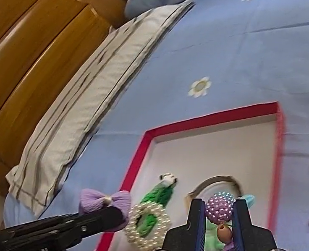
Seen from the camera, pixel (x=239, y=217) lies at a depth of 10 cm.
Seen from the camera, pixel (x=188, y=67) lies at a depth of 51 cm.
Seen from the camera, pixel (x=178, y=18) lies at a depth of 76 cm.
